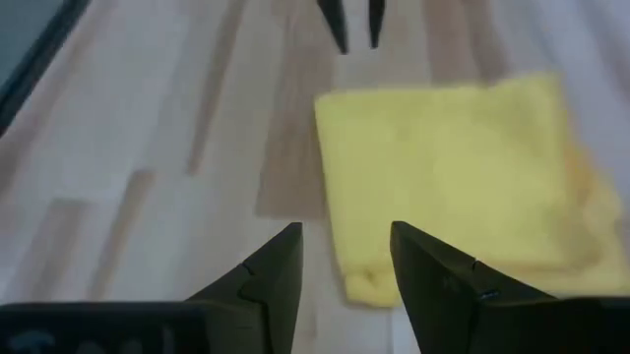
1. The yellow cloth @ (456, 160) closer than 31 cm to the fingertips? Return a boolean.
true
